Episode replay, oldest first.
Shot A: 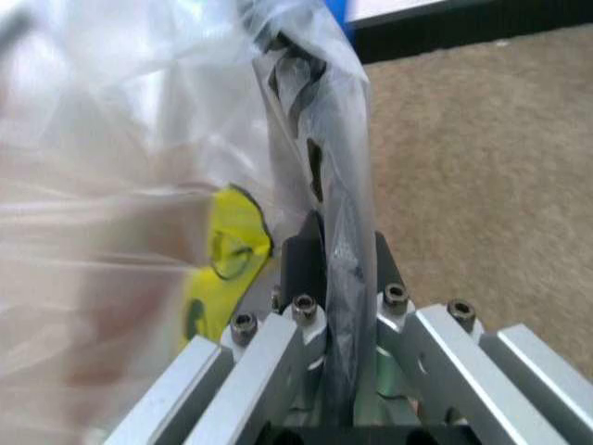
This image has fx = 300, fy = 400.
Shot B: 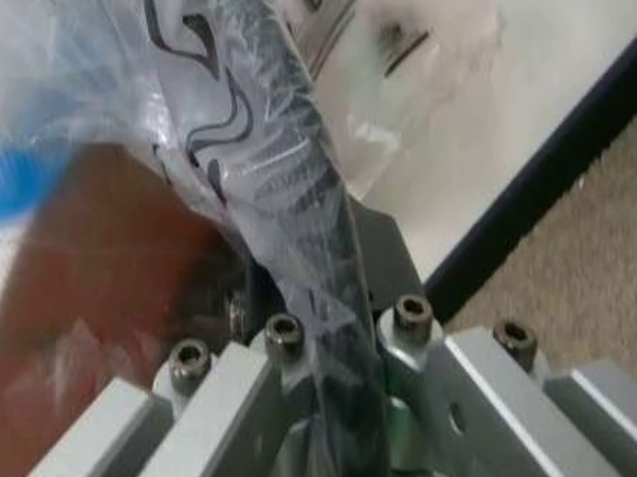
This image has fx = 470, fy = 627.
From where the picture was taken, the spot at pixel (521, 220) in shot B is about 0.499 m away.
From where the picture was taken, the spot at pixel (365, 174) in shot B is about 0.397 m away.
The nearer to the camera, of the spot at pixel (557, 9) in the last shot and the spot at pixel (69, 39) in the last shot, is the spot at pixel (69, 39) in the last shot.
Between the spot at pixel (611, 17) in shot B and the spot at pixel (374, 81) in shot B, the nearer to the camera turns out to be the spot at pixel (374, 81) in shot B.
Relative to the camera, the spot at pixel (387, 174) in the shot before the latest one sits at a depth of 0.354 m.
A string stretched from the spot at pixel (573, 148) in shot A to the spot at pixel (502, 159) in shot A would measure 0.063 m.
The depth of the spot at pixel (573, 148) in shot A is 0.302 m.
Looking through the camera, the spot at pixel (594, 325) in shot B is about 0.436 m away.
